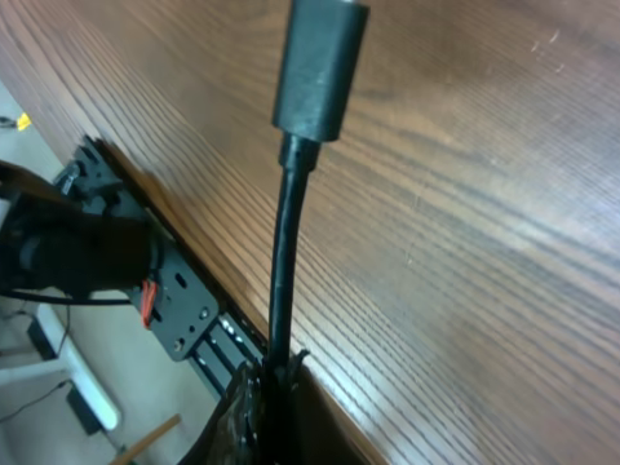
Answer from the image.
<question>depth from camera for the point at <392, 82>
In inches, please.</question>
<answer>Roughly 11.9 inches.</answer>
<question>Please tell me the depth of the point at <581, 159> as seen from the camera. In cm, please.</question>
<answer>Roughly 25.1 centimeters.</answer>
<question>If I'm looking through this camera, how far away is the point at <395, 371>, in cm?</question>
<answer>Roughly 29.1 centimeters.</answer>
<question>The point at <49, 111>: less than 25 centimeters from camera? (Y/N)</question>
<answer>N.</answer>
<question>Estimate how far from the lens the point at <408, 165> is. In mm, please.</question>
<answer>Roughly 294 millimeters.</answer>
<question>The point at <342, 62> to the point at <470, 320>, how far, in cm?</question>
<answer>Roughly 23.1 centimeters.</answer>
